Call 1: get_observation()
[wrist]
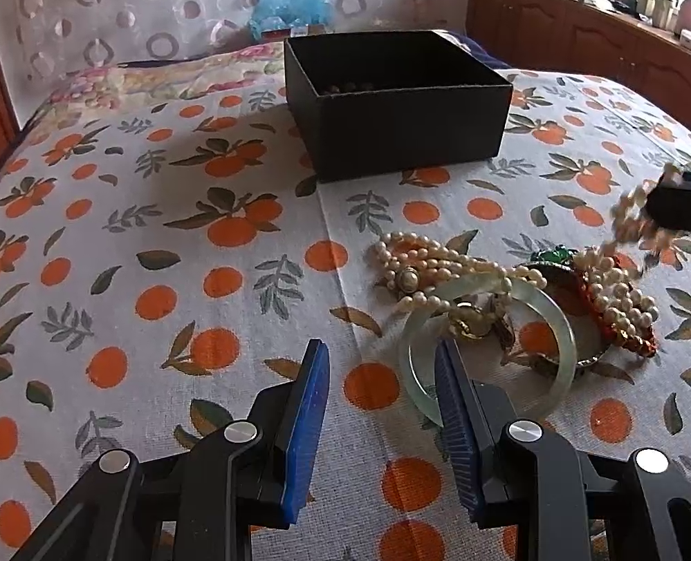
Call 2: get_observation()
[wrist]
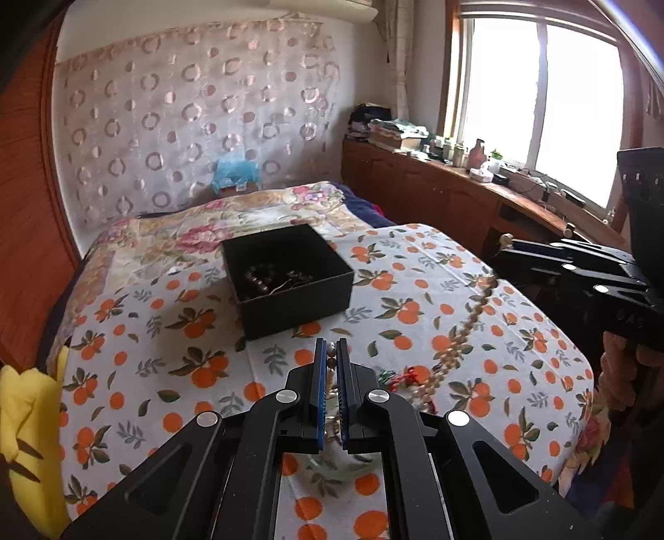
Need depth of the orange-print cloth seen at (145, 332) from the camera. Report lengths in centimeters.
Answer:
approximately 24.7 centimetres
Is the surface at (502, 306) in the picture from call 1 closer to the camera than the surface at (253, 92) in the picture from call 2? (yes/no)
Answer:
yes
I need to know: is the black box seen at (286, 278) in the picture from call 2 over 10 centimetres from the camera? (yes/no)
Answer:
yes
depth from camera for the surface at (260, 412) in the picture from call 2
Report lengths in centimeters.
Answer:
approximately 7.1 centimetres
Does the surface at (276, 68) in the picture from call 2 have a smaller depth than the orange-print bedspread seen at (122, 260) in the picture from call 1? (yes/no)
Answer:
no
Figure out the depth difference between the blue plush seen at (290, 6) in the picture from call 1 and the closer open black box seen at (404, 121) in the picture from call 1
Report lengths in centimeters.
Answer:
approximately 146.4 centimetres
